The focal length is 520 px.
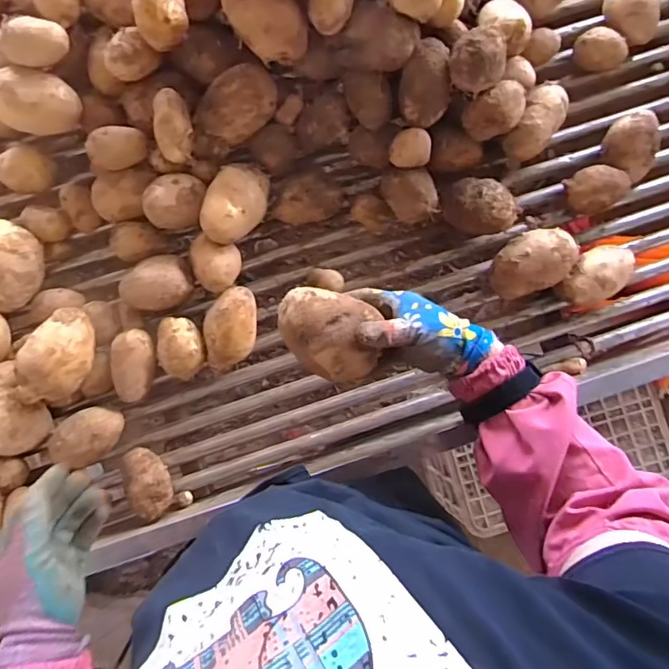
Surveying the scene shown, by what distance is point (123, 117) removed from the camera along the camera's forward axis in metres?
0.60

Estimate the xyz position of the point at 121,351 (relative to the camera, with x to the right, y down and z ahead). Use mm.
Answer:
(-239, 19, 578)

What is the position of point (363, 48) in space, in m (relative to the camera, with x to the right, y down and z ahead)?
(0.032, -0.309, 0.556)

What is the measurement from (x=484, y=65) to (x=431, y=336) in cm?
30.0

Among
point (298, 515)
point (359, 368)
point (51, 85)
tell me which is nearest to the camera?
point (298, 515)

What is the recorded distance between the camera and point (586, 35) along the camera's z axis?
2.172 ft

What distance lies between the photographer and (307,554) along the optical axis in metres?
0.34

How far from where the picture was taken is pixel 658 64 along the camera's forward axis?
71.8 centimetres

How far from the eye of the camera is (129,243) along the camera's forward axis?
0.60 meters

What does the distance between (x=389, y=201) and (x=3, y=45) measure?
0.45 m

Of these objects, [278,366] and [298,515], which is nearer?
[298,515]

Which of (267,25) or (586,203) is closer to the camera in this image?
(267,25)

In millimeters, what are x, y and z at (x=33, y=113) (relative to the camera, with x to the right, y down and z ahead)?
(-330, -243, 566)

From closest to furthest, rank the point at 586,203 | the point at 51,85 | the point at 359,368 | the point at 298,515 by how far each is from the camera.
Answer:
the point at 298,515, the point at 359,368, the point at 51,85, the point at 586,203

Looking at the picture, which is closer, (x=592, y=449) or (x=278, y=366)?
(x=592, y=449)

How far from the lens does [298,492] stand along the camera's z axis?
457 mm

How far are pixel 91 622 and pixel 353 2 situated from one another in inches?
48.78

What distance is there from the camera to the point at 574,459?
1.476 feet

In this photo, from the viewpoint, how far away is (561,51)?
691 mm

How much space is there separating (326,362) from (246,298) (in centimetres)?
16.2

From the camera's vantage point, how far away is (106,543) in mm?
561

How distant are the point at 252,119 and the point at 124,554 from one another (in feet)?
1.65

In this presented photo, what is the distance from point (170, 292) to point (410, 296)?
0.885ft
